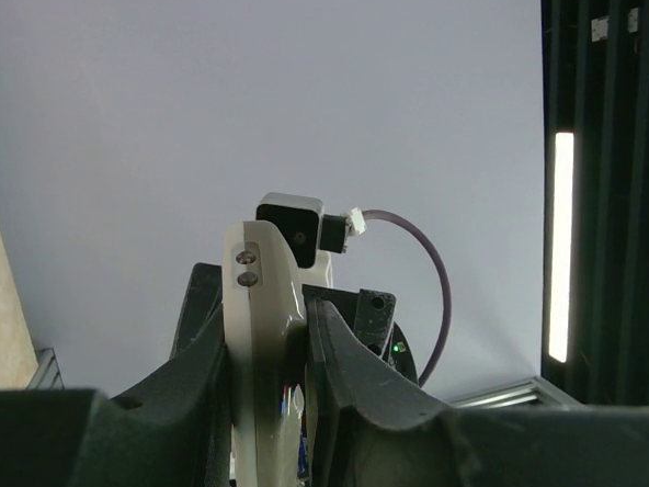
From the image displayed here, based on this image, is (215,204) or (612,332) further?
(612,332)

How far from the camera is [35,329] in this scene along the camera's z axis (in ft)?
2.40

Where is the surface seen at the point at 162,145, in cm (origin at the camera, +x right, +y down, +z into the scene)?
(-25.5, -15.4, 72.3)

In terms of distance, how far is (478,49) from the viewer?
83.8 cm

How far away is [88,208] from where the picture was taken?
711 millimetres

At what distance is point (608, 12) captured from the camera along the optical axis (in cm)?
202.7

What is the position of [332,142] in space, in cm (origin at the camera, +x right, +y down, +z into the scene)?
(1.1, -17.0, 80.2)

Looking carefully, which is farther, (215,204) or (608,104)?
(608,104)

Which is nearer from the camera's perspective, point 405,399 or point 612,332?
point 405,399

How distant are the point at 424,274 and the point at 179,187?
483 millimetres

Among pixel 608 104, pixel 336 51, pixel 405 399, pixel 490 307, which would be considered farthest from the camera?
pixel 608 104

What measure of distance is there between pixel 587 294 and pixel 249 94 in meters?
2.22

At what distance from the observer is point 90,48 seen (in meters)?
0.66

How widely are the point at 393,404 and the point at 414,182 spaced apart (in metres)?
0.81

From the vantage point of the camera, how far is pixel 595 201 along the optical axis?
229.2 cm

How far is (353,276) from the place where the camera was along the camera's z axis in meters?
0.88

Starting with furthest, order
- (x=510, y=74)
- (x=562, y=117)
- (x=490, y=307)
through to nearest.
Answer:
(x=562, y=117) → (x=490, y=307) → (x=510, y=74)

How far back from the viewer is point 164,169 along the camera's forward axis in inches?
28.85

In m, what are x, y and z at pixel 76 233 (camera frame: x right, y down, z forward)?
(-0.394, -0.017, 0.714)

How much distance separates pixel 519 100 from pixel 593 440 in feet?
3.11

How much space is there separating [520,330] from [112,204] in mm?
825

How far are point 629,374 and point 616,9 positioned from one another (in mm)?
1543

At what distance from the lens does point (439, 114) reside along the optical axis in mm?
845
